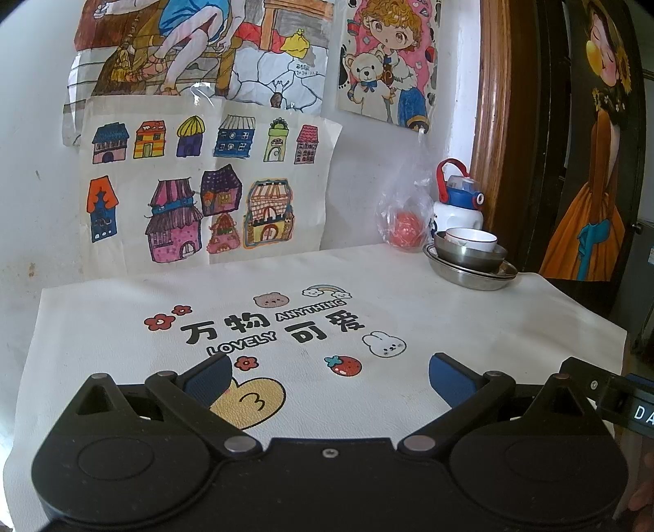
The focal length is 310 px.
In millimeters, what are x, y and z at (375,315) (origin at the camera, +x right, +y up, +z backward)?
(50, -36, -333)

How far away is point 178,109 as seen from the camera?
0.996 ft

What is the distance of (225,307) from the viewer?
0.312 meters

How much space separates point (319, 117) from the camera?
1.381 ft

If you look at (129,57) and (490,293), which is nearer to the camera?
(129,57)

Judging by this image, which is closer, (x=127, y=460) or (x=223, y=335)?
(x=127, y=460)

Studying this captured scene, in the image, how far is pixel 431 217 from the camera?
56.9cm

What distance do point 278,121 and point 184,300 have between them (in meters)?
0.277

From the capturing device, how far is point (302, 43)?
0.352 metres

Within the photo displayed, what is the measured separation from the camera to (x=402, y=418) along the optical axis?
0.198m

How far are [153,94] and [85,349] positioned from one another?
298mm

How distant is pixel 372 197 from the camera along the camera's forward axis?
1.819ft

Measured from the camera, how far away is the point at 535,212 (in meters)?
0.698

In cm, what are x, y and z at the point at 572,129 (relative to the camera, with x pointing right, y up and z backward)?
(72.5, 45.7, -61.1)

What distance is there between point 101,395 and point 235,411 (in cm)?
13.0

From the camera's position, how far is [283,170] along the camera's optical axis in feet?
1.417

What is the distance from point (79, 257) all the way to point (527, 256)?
1006 mm

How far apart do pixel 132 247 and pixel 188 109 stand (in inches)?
7.53

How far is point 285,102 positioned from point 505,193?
50.3 cm

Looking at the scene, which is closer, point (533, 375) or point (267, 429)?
point (267, 429)

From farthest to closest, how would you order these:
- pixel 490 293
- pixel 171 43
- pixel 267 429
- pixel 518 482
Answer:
pixel 490 293 → pixel 171 43 → pixel 267 429 → pixel 518 482

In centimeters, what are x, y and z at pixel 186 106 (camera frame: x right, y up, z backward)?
(-18.0, 22.1, -30.8)

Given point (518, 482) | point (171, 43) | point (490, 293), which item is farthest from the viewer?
point (490, 293)
